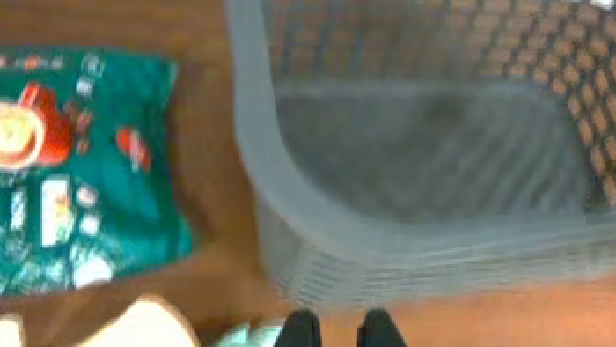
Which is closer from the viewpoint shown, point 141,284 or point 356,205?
point 141,284

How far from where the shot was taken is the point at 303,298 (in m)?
0.460

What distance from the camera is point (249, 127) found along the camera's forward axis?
24.3 centimetres

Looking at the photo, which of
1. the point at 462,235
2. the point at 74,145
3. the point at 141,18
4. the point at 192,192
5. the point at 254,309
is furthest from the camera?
the point at 141,18

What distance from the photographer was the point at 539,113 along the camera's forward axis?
615 mm

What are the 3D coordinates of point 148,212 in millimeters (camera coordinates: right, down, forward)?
(-127, 31, 480)

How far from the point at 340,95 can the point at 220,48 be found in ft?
0.474

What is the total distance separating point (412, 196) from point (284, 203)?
1.093ft

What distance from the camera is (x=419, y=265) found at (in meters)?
0.234

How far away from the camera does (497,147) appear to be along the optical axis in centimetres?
58.4

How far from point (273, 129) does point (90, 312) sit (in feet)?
0.996

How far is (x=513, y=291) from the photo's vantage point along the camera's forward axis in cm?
54.3

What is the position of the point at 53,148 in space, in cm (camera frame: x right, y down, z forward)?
(-19.1, -1.9, 45.1)

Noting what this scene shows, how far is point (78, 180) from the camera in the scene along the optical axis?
17.71 inches

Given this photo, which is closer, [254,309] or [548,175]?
[254,309]

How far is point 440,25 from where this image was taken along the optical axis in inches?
22.25

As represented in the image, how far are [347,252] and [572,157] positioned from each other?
0.462 meters

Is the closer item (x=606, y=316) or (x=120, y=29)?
(x=606, y=316)

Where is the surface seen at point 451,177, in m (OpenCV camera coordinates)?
(0.143, 0.003, 0.559)

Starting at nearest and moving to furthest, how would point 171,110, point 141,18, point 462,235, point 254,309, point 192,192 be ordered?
point 462,235, point 254,309, point 192,192, point 171,110, point 141,18

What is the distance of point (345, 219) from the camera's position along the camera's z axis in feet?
0.740

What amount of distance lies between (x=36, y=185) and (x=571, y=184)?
19.39 inches

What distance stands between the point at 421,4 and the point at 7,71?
36.3 centimetres
